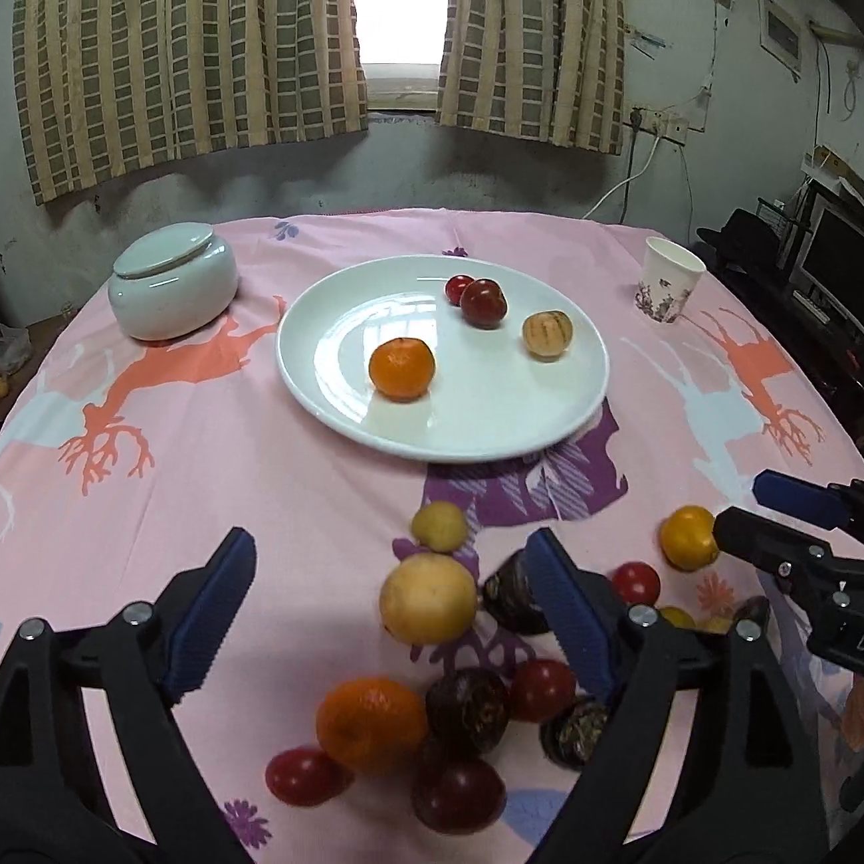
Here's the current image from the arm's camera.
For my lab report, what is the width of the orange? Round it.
~2 inches
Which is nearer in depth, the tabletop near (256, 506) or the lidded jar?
the tabletop
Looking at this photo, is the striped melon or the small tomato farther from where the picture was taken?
the small tomato
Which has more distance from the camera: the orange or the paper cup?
the paper cup
